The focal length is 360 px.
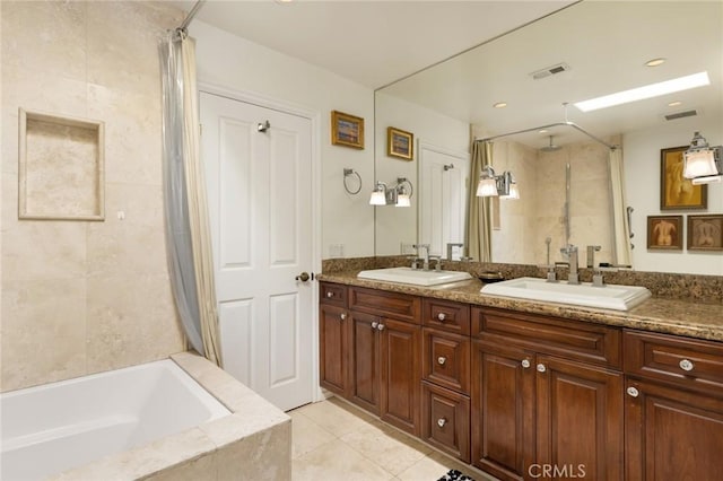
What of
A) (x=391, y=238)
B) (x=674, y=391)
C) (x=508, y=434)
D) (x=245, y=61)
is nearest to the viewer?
(x=674, y=391)

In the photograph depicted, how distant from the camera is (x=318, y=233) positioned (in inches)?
105

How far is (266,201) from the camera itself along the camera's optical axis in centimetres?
242

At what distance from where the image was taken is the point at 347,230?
9.39 ft

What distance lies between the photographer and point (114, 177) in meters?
1.83

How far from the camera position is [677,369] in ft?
4.00

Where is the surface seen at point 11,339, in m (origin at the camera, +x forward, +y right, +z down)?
(1.60, -1.54, 0.43)

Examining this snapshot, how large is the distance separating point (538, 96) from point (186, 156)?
2.05 m

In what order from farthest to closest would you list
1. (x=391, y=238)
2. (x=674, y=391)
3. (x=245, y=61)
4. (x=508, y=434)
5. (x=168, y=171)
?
(x=391, y=238)
(x=245, y=61)
(x=168, y=171)
(x=508, y=434)
(x=674, y=391)

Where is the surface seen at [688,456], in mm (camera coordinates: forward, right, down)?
(1202, 1082, 716)

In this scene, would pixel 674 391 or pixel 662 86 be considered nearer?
pixel 674 391

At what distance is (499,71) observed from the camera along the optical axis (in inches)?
92.2

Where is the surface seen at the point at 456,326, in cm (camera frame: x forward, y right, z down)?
(182, 48, 43)

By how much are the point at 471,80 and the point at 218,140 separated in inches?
67.8

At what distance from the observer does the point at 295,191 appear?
2.56 metres

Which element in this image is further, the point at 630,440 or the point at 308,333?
the point at 308,333

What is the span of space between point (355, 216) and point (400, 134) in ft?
2.51

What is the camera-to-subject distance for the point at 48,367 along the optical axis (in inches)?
66.2

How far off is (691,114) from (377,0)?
158cm

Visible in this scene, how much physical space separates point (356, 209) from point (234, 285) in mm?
1127

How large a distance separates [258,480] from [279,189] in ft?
5.62

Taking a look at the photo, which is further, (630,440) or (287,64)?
(287,64)

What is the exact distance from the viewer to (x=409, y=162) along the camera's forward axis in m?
2.96
